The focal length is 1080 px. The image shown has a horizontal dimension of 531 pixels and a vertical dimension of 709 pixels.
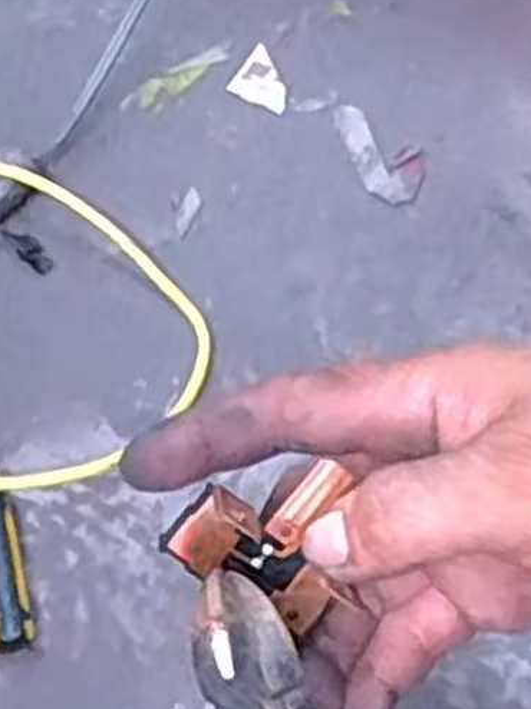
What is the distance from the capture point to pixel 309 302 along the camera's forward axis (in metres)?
0.553

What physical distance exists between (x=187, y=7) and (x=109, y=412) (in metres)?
0.260

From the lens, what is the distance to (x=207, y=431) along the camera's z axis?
273 mm

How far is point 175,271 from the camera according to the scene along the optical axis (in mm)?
551

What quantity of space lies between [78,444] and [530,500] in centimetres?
30.5

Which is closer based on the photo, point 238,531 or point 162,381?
point 238,531

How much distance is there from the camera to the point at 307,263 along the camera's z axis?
56.4cm

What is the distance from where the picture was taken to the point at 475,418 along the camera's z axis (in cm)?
25.5

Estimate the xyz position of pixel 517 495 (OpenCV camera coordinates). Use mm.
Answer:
(54, 30, 237)

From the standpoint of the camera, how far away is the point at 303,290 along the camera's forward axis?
55.5 centimetres

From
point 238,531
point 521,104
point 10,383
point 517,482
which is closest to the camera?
point 517,482

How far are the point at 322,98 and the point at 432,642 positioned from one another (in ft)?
1.272

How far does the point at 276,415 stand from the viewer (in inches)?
10.60

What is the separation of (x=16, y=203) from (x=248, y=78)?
156mm

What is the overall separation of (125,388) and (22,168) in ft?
0.410

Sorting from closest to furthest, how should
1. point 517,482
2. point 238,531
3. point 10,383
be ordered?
point 517,482 → point 238,531 → point 10,383

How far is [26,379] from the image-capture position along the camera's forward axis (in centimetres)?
52.0

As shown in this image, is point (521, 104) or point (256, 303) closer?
point (256, 303)

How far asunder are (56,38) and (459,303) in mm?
278

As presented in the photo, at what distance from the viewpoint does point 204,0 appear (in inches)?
25.01

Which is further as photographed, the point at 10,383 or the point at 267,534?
the point at 10,383

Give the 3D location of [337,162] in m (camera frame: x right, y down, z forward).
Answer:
(0.039, -0.105, 0.591)

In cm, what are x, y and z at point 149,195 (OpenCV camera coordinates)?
(-6.2, -8.5, 57.3)
